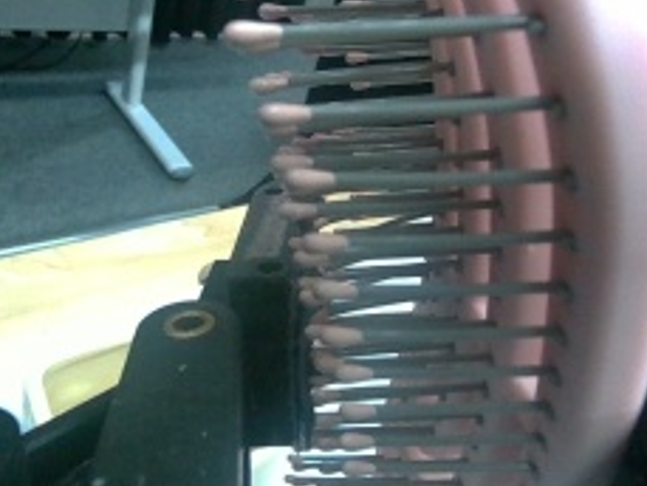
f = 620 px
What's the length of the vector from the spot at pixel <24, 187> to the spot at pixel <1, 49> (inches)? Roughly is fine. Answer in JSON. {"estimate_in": 28}
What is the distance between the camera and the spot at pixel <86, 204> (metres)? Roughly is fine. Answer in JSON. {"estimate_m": 1.47}
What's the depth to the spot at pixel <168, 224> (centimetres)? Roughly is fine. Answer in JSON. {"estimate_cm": 54}
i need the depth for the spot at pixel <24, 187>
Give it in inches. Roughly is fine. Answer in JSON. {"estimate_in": 57}
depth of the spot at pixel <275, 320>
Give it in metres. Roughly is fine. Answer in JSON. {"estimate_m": 0.08}
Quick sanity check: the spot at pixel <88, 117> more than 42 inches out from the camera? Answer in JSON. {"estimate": true}
